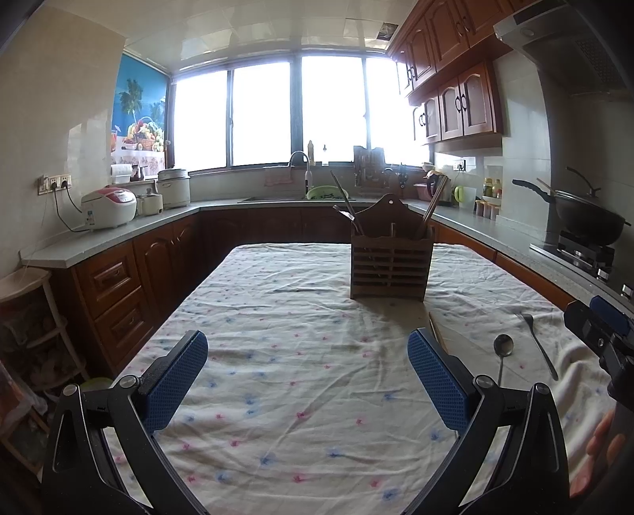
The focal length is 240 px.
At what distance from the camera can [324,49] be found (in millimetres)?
1712

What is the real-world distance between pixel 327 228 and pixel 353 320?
125.2 centimetres

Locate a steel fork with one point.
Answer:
(539, 345)

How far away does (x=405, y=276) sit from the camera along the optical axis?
1.332 feet

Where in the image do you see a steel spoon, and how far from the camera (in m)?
(502,352), 0.241 m

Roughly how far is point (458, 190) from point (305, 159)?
4.277 ft

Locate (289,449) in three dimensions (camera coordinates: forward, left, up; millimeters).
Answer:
(165, 13, -164)

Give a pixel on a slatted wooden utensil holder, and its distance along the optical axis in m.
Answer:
(388, 260), 0.402 m

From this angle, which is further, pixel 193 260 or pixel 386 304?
pixel 193 260

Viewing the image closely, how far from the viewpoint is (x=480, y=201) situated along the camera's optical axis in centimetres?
110.4

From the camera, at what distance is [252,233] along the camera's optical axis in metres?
1.613

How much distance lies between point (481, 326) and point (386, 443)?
0.876 ft

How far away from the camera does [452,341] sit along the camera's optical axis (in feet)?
0.961

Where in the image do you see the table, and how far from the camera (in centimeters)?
(277, 301), 42.9 centimeters

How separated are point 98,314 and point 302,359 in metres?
0.896

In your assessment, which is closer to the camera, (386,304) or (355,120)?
(386,304)

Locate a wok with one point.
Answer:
(585,214)

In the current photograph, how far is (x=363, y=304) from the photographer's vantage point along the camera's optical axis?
0.409 m

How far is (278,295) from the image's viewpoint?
0.448 meters

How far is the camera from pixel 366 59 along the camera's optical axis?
175.6cm

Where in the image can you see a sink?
(281,199)

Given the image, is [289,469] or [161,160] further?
[161,160]

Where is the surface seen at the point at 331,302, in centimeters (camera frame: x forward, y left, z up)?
(42.3, -4.7, -7.3)
